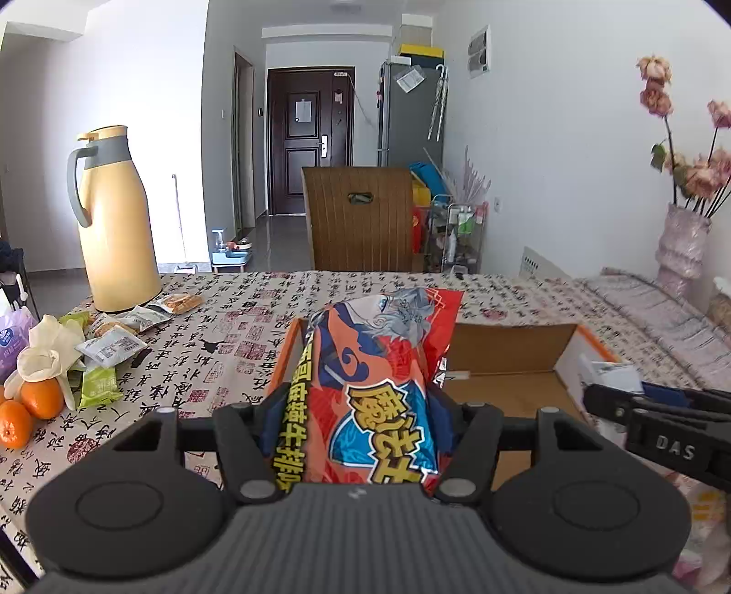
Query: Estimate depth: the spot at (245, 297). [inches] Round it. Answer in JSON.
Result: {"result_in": 21}
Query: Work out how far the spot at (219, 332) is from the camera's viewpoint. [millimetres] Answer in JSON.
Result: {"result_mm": 437}
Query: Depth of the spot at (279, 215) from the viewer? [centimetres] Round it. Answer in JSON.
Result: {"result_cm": 439}
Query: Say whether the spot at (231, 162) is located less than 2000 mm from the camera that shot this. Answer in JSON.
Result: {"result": false}
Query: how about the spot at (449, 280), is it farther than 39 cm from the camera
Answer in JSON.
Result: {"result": true}
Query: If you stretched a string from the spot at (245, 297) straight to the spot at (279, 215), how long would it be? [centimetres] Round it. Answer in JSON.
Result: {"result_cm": 412}
